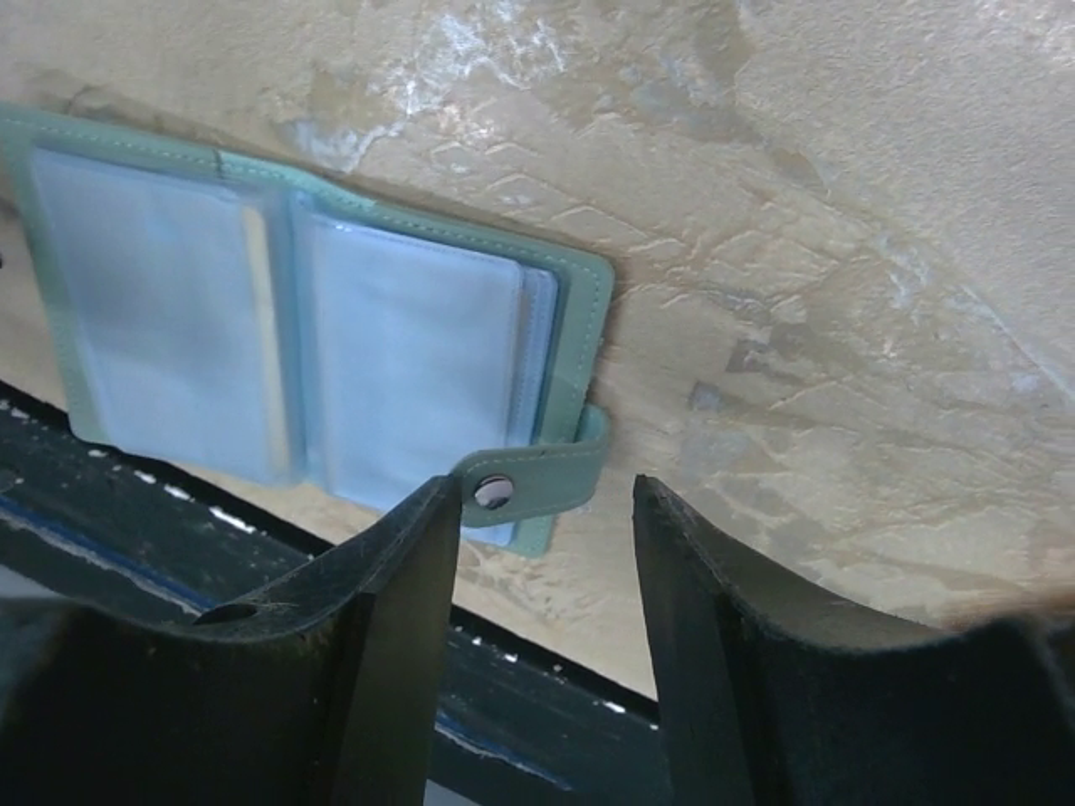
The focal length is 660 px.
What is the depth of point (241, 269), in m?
0.166
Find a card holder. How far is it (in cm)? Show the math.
Pixel: (262, 323)
Edge pixels: (35, 264), (598, 410)
Size in the image = √((598 - 35)² + (410 - 264)²) = 582 px
Actual size ≈ 15.6 cm
Distance from the camera = focal length · actual size / size in the image = 660 · 15.6 / 582 = 17.7 cm
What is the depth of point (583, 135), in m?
0.138
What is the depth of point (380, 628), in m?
0.082
